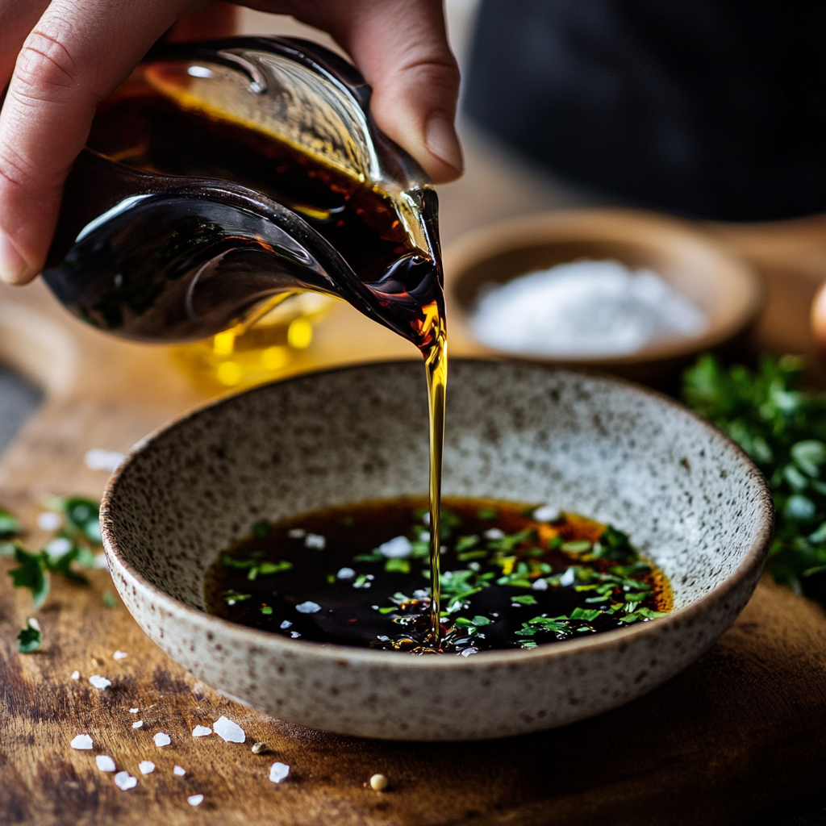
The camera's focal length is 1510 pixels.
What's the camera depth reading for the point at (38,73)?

about 31.0 cm

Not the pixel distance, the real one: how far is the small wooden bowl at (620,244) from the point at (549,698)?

about 28.5 cm

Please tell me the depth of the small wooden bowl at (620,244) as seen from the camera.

about 53.2 cm

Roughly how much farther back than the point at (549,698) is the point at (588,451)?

about 10.5 cm

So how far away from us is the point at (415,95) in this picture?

about 33.9 cm

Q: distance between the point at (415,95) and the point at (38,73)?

about 8.3 cm

